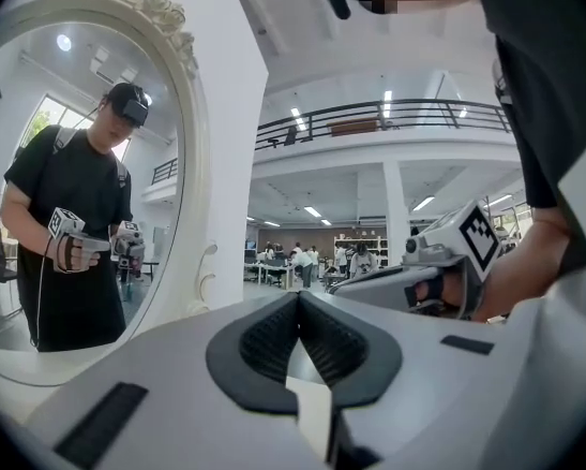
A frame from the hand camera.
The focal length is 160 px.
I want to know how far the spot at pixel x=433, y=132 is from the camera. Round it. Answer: 5 ft
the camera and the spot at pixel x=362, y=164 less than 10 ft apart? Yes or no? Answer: yes
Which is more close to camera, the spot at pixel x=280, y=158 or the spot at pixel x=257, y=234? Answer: the spot at pixel x=280, y=158
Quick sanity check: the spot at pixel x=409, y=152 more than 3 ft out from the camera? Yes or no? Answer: yes
